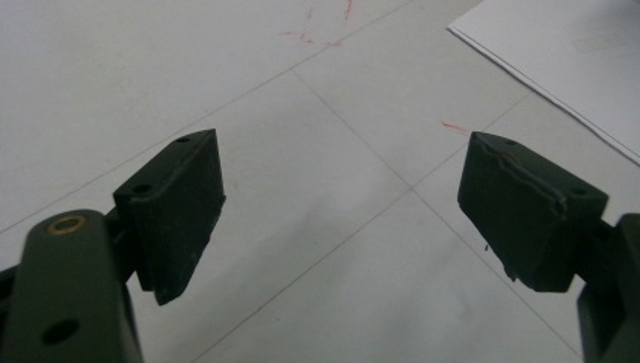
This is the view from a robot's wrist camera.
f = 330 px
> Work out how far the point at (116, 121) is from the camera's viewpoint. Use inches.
About 6.4 in.
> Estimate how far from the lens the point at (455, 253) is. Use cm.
About 13.3 cm.
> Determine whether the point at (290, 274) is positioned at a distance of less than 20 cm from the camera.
Yes.
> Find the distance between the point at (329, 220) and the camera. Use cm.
About 14.0 cm.
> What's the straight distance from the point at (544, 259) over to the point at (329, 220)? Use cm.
About 8.1 cm.
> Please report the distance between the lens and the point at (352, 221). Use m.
About 0.140 m.
